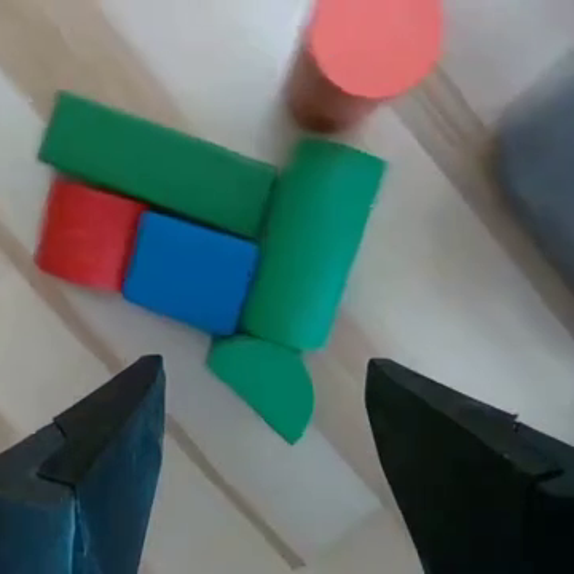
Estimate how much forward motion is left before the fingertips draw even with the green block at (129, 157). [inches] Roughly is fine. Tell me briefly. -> The green block at (129, 157) is 3 in ahead.
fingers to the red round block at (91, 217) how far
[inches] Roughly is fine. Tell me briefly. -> Distance is 3 in.
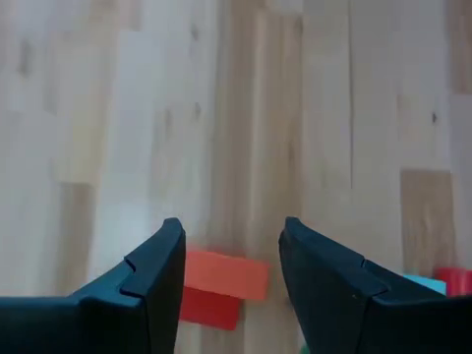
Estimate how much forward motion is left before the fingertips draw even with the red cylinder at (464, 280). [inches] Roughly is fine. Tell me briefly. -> The red cylinder at (464, 280) is 4 in ahead.
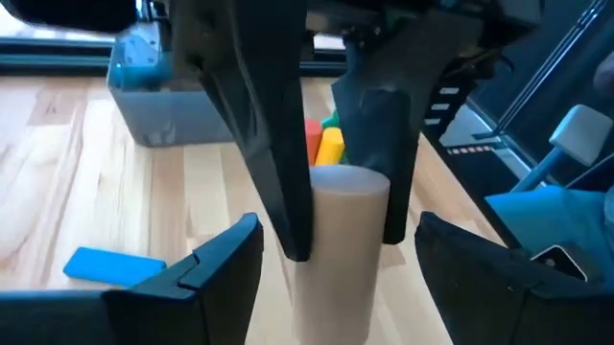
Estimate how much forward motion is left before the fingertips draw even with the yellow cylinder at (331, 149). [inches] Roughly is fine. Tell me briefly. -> The yellow cylinder at (331, 149) is 10 in ahead.
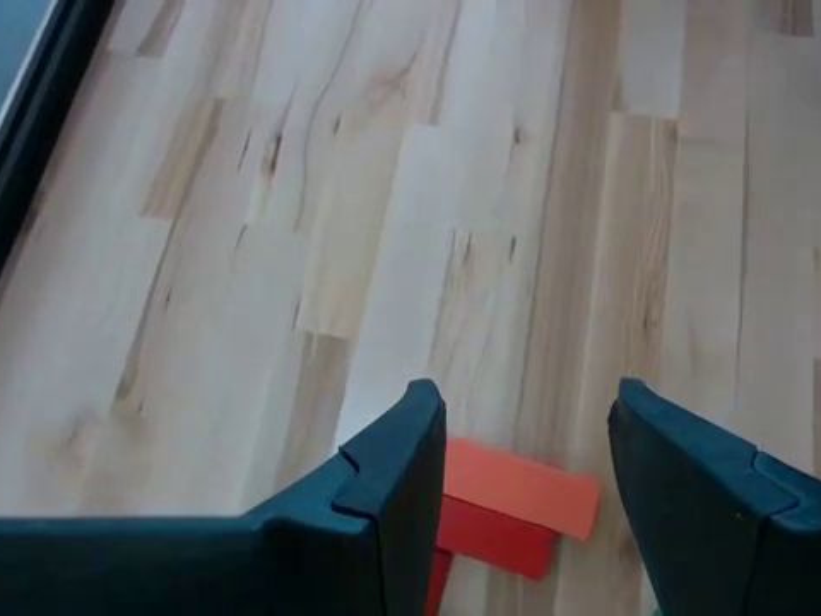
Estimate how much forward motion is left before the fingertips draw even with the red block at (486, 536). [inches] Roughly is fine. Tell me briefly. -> The red block at (486, 536) is 5 in ahead.
